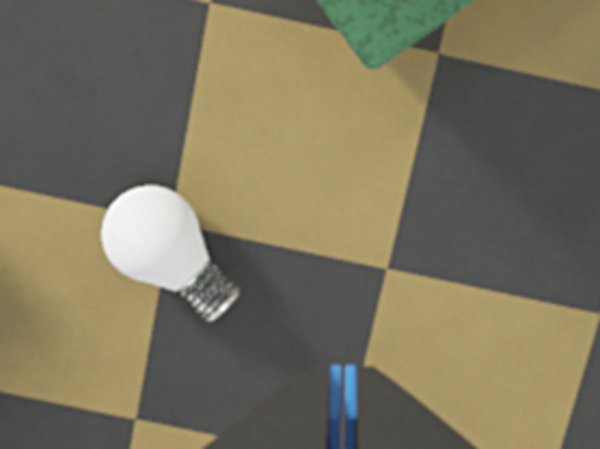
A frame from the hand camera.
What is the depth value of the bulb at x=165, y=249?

274 mm

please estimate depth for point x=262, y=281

299 mm

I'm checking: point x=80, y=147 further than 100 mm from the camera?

yes

